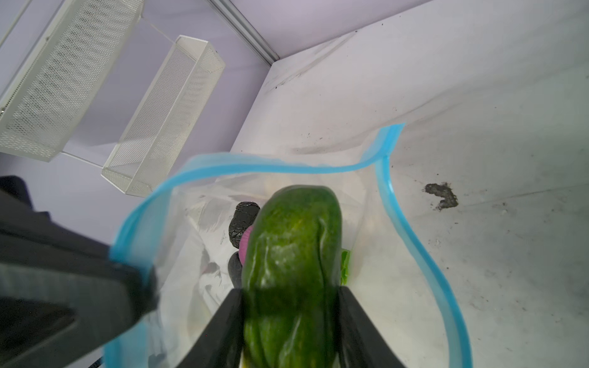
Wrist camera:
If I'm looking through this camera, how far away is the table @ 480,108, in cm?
Approx. 22 cm.
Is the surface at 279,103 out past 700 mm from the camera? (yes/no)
No.
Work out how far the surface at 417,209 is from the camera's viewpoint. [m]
Approx. 0.23 m.
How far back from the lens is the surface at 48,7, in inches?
Approx. 14 in.
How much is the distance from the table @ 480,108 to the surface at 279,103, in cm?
Approx. 38 cm.
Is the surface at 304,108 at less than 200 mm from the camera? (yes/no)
No.
